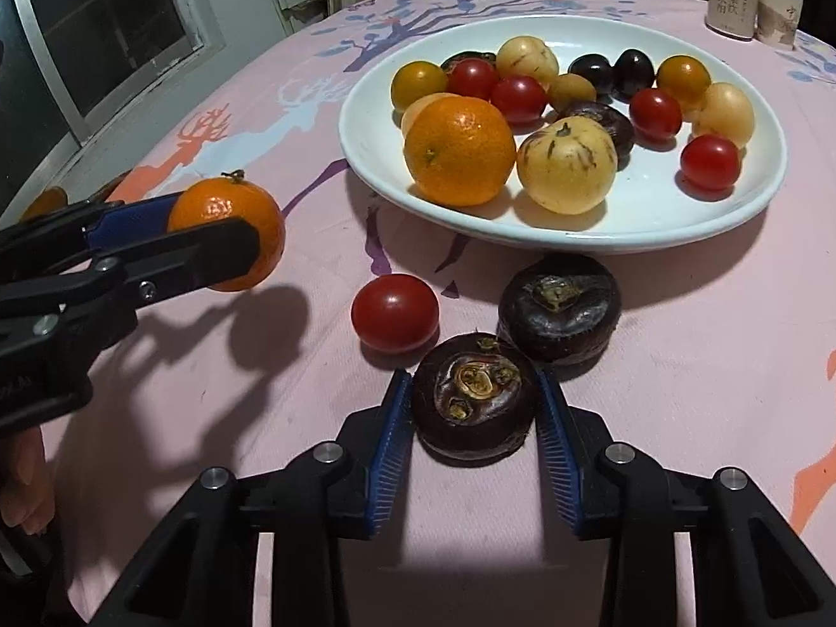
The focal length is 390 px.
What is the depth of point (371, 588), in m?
0.092
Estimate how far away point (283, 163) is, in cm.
24.4
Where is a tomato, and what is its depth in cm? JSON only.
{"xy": [394, 313], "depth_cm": 12.8}
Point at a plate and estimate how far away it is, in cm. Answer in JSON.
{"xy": [644, 213], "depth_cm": 16.2}
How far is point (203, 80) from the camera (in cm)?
98.0
